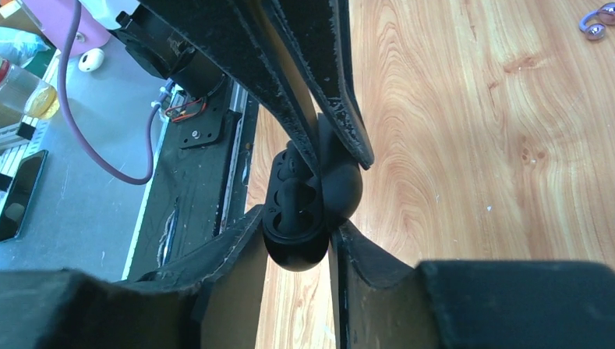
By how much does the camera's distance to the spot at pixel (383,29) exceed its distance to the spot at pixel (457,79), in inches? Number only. 2.6
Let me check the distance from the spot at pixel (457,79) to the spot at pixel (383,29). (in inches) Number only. 4.6
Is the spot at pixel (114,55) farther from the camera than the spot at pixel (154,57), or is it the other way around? spot at pixel (114,55)
